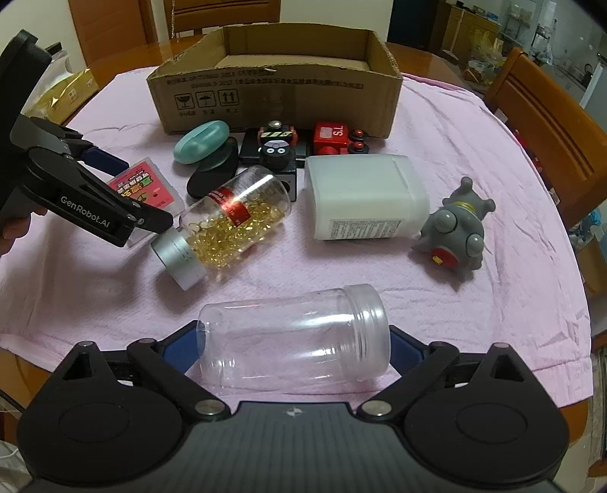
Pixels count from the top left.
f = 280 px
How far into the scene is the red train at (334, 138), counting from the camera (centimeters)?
22.9
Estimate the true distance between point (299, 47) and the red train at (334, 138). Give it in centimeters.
28.6
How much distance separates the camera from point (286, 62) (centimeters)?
35.9
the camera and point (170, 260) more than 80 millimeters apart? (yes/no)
Yes.
